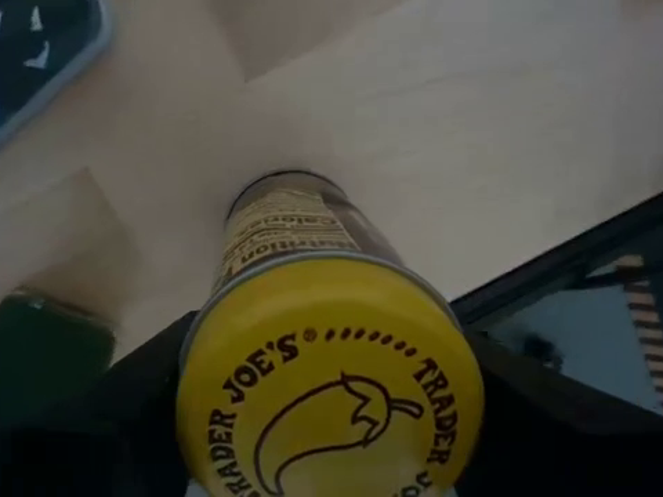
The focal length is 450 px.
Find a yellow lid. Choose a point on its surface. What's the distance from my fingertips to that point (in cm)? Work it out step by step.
Where the fingertips would meet: pixel (311, 331), depth ~ 11.0 cm
Yellow lid: pixel (329, 401), depth ~ 7.4 cm
Ahead = object depth - fingertip depth = 7.4 - 11.0 = -3.6 cm
Right of the fingertips ~ 0.0 cm
Down from the fingertips ~ 0.6 cm
Total distance = sqrt(ahead**2 + right**2 + down**2) = sqrt((-3.6)**2 + 0.0**2 + 0.6**2) = 3.6 cm
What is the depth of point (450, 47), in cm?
17.3
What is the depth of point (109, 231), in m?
0.17
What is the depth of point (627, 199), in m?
0.21
